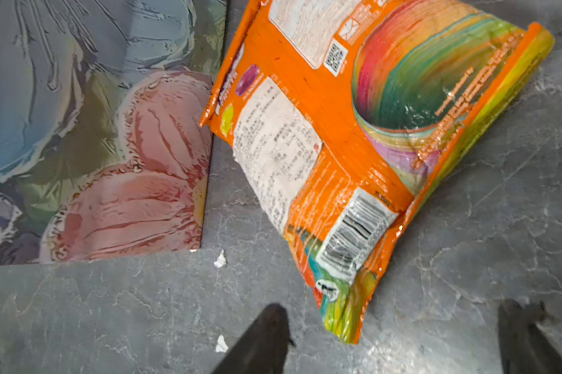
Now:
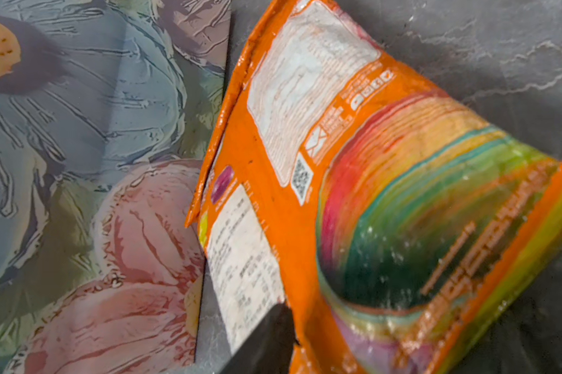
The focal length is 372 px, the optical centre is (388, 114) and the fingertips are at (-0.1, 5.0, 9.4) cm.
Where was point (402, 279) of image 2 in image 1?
[422, 108]
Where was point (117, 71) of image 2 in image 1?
out of view
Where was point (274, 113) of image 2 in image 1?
[302, 17]
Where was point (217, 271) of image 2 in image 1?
[250, 142]
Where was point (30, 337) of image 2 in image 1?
[69, 200]
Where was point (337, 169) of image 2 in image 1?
[369, 45]
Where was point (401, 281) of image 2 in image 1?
[421, 109]
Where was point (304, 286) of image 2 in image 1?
[341, 128]
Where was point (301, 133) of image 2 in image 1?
[335, 25]
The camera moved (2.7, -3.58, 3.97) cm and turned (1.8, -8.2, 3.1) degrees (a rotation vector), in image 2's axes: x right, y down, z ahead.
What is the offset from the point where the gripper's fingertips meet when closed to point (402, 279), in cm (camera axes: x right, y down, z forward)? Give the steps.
Same point in image 1: (422, 108)
Lens distortion: small
With the camera's turn undone = (422, 108) rotated by (-1.8, 8.2, -3.1) degrees = (477, 116)
Shift in y = 116 − 279 = -163 px
Pixels from centre = 116 − 114 = 2 px
Depth = (focal length × move down − pixels from centre × move ahead) / shift = (372 × (-3.58) − 2 × 3.97) / (-163) = (-1331.76 − 7.94) / (-163) = -1339.7 / (-163) = 8.2 cm
Right of the camera ≈ 0.3 cm
Down from the camera ≈ 3.4 cm
Offset = (right, down, depth) − fingertips = (0.3, 3.4, 8.2) − (-0.1, 5.0, 9.4) = (0.4, -1.6, -1.2) cm
If I closed now, would that point be between the fingertips? no
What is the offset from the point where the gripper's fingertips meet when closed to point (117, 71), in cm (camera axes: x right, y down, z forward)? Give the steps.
Same point in image 1: out of view, so can't triangulate
Depth by eye ≈ 19.4 cm
Right of the camera ≈ -14.3 cm
Down from the camera ≈ -2.1 cm
Offset = (right, down, depth) − fingertips = (-14.3, -2.1, 19.4) − (-0.1, 5.0, 9.4) = (-14.2, -7.1, 10.0) cm
If I closed now, would that point be between the fingertips? no
